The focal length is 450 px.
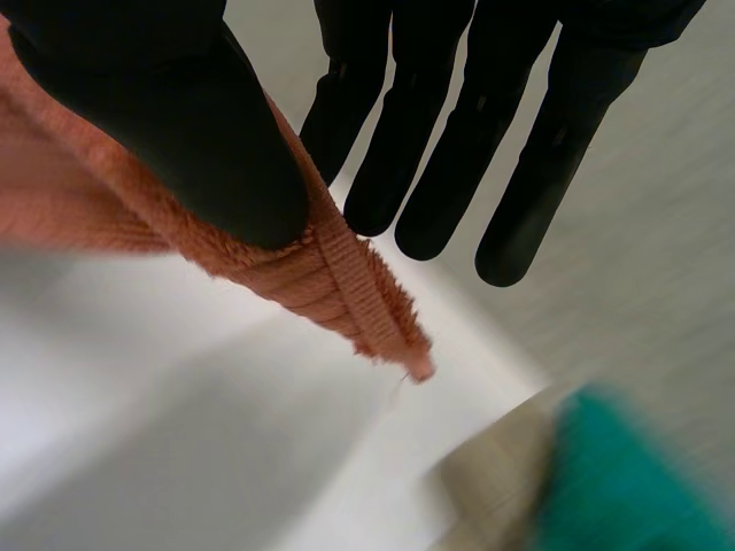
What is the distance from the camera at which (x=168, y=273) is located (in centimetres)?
28.8

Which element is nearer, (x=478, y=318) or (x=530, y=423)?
(x=530, y=423)

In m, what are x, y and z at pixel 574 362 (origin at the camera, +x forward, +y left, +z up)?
(0.571, -0.268, -0.115)

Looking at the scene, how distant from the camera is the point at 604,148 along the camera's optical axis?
20.23 inches

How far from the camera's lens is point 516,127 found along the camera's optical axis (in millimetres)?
544

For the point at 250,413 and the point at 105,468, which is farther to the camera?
the point at 250,413

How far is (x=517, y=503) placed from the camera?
252 millimetres

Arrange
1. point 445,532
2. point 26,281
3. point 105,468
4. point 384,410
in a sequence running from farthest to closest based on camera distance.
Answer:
point 384,410 > point 445,532 > point 26,281 > point 105,468

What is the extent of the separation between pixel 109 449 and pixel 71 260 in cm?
11.2

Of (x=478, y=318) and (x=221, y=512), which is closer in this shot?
(x=221, y=512)

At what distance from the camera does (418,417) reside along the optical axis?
360mm

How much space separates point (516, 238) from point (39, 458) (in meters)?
0.191

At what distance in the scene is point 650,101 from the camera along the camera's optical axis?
1.605ft

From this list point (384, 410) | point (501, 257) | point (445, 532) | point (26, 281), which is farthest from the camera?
point (384, 410)

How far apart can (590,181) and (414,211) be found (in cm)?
47.3

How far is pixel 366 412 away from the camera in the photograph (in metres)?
0.320

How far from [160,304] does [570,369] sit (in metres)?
0.503

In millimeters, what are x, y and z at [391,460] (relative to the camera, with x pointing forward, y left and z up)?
(300, -18, -126)

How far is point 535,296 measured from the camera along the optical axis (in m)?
0.574

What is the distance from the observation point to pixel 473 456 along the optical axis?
0.265 m

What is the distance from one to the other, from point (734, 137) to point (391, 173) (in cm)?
51.8

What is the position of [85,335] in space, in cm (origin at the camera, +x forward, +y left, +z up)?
(22.0, 13.6, -3.1)

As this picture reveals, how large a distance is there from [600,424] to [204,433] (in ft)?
0.810
